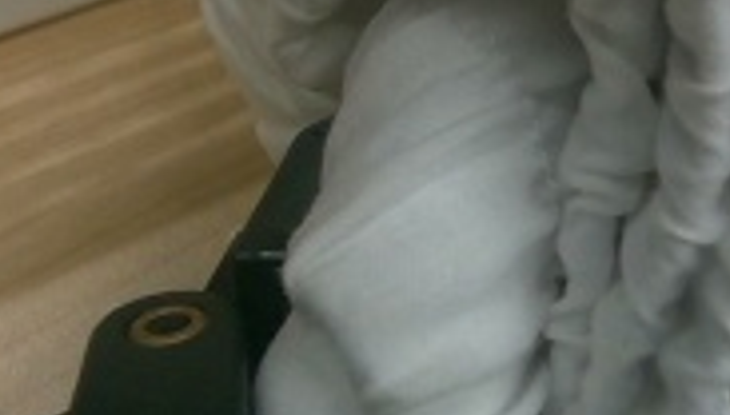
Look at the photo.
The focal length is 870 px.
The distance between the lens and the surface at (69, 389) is 5 inches.
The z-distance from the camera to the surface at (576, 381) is 3 inches.
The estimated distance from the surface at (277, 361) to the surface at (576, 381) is 1 inch.
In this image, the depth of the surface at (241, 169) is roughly 6 inches.
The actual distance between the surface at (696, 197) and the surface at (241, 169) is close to 4 inches.
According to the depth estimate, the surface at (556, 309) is 3 inches from the camera.
